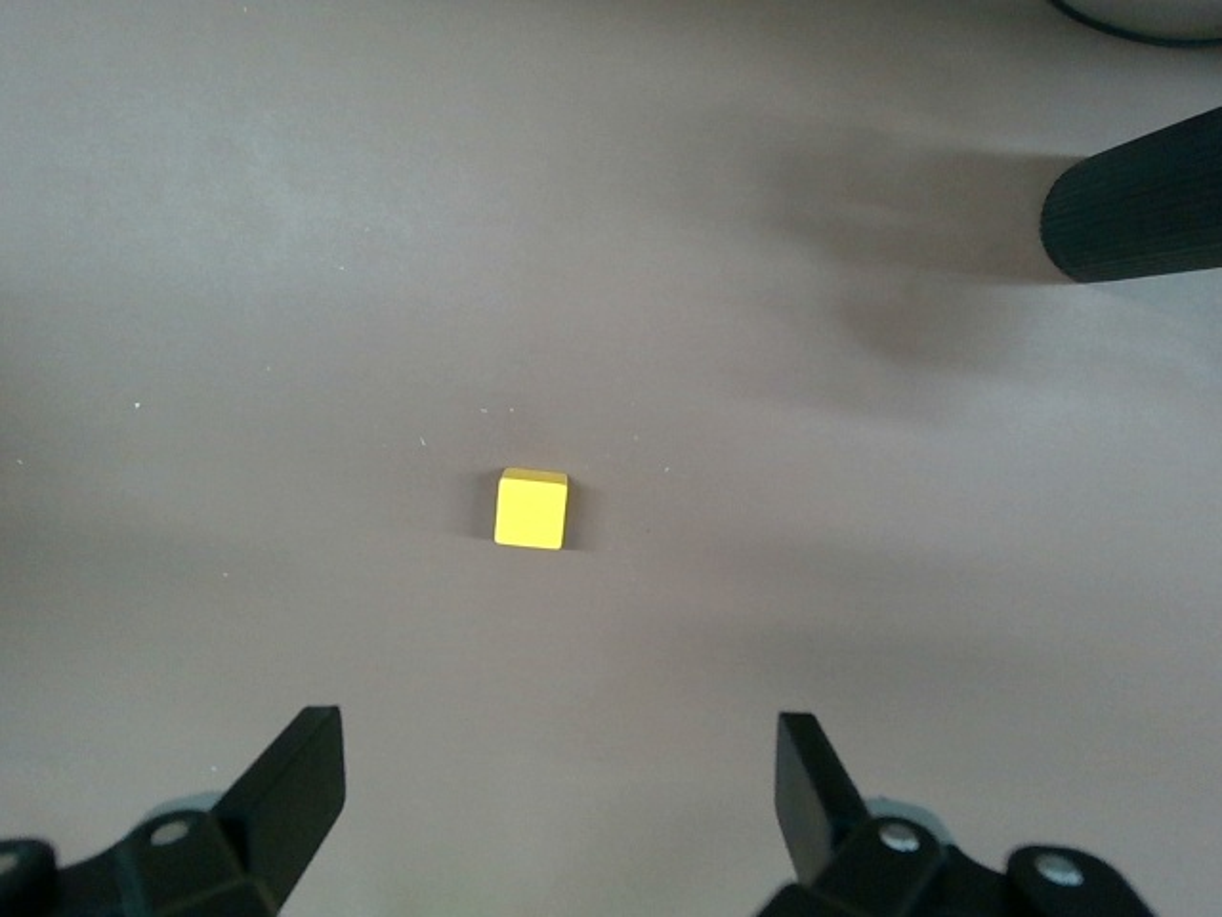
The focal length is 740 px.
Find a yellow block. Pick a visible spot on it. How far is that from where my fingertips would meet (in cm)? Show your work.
Where the fingertips would meet: pixel (567, 730), depth ≈ 16.4 cm
Yellow block: pixel (531, 497), depth ≈ 52.3 cm
Forward = object depth - fingertip depth = 52.3 - 16.4 = 35.9 cm
Right of the fingertips ≈ -4.9 cm
Down from the fingertips ≈ -3.4 cm
Total distance = √(forward² + right² + down²) = √(35.9² + (-4.9)² + (-3.4)²) = 36.4 cm
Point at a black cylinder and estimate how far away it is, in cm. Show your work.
Location: (1135, 211)
Edge pixels: (1127, 143), (1143, 276)
Apparent size = √((1143 - 1127)² + (276 - 143)²) = 134 px
Real size ≈ 8.6 cm
Depth = focal length × real size / apparent size = 740 × 8.6 / 134 = 47.5 cm
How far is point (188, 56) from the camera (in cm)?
52.8
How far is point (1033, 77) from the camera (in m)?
0.552
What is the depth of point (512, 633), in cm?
60.7
